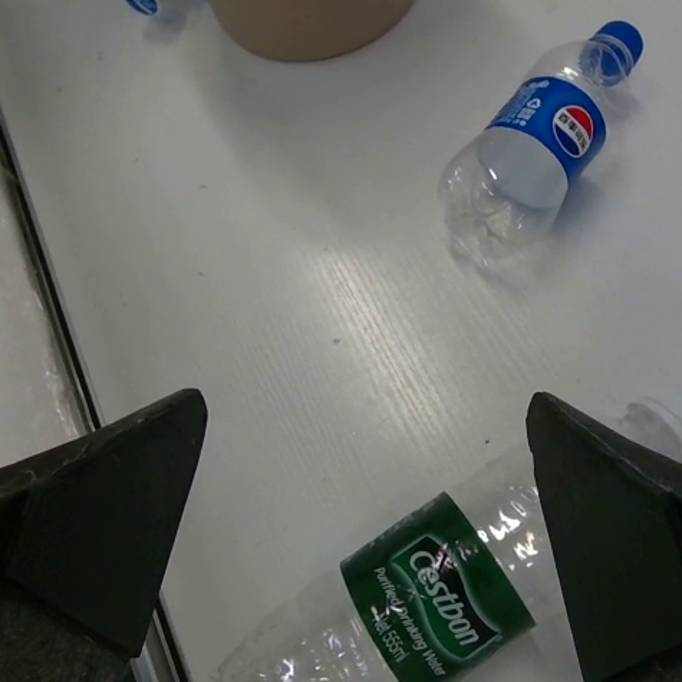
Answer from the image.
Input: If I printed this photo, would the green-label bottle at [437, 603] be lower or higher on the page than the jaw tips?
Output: lower
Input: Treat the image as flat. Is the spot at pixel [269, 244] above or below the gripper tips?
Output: above
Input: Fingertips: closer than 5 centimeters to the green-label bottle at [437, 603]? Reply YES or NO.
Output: NO
